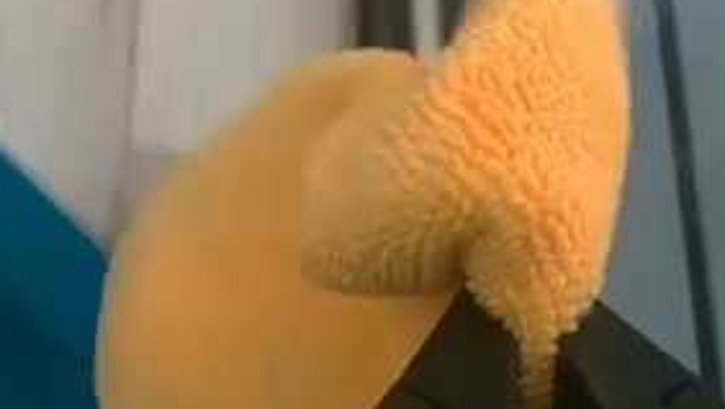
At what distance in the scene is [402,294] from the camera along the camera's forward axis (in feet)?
0.339

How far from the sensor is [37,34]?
296 millimetres

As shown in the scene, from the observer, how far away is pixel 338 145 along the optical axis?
0.344ft

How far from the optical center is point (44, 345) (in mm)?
279

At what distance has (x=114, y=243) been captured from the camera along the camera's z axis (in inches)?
11.83

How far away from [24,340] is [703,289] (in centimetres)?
180.3

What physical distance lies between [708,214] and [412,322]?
6.493ft

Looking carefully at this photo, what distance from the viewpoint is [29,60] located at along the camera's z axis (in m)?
0.293

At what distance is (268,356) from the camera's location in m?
0.119

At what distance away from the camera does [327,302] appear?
11.3 centimetres

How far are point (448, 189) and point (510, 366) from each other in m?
0.022

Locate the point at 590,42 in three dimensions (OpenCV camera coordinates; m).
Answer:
(0.028, -0.020, 0.101)

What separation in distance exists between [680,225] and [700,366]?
0.313 metres

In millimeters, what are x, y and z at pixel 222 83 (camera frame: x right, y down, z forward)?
(-54, -48, 330)

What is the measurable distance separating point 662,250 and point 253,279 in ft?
5.931

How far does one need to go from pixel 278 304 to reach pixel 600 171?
0.049 meters

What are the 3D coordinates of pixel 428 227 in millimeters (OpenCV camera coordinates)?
(8, 3, 94)

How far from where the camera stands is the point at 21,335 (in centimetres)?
27.6
